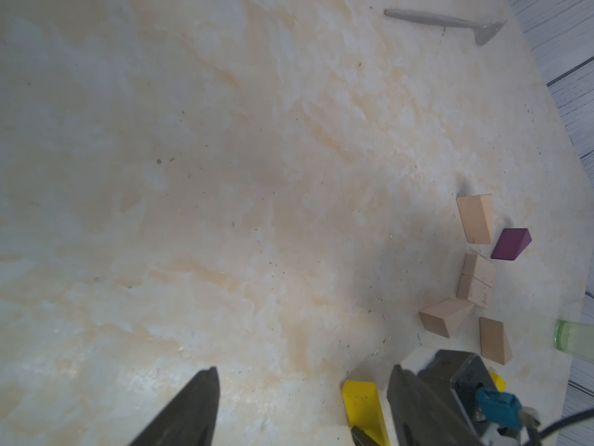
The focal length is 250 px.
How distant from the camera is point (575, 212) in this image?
555mm

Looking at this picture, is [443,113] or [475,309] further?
[475,309]

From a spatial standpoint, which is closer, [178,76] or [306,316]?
[178,76]

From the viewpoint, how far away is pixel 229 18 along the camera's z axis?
0.596 ft

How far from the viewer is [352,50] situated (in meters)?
0.238

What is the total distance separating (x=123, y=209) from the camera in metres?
0.150

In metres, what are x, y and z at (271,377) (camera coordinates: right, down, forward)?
(-0.021, 0.117, 0.197)

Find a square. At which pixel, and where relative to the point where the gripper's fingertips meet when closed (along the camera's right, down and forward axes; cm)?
(473, 283), offset (22.8, 1.9, 22.7)

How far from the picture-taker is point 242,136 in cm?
18.7

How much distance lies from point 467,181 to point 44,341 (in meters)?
0.434

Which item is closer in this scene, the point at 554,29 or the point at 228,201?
the point at 228,201

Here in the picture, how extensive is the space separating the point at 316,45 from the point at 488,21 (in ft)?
1.034

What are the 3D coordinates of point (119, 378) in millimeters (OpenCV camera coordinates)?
(-109, 89, 148)

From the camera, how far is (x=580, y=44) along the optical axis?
421mm

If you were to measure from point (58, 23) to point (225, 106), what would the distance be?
0.091 metres

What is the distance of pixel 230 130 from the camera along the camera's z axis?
182 millimetres

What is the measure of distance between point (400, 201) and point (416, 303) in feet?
0.371

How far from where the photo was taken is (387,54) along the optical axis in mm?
261
